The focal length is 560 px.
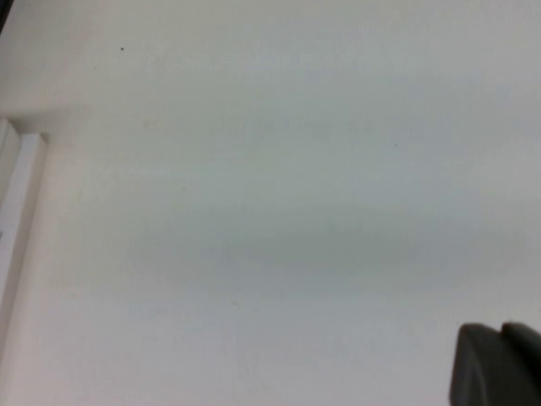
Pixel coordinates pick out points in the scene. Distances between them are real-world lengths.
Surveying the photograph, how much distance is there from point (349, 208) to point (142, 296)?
0.465 feet

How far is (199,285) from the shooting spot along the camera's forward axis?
13.41 inches

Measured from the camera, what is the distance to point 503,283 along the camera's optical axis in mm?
341

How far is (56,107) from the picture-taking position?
409 mm

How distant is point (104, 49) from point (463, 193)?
0.942ft

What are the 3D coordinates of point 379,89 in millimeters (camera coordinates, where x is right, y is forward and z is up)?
(81, 418, 84)

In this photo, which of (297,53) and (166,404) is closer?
(166,404)

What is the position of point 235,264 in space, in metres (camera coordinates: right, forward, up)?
(-0.022, 0.347, -0.039)

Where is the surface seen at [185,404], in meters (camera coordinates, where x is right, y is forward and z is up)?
(-0.047, 0.307, -0.111)

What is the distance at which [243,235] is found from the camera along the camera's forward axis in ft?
1.174

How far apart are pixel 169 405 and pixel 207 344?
0.038 m

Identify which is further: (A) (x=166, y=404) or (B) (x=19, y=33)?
(B) (x=19, y=33)

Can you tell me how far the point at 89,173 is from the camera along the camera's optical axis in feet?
1.249

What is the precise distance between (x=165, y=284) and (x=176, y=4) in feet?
0.802

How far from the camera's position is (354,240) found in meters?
0.355

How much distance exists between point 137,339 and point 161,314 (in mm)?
19

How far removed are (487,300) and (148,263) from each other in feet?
0.679

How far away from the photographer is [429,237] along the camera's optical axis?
0.357 meters

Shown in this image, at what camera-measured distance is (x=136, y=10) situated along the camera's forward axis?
1.508ft

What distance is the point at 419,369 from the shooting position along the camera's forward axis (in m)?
0.316
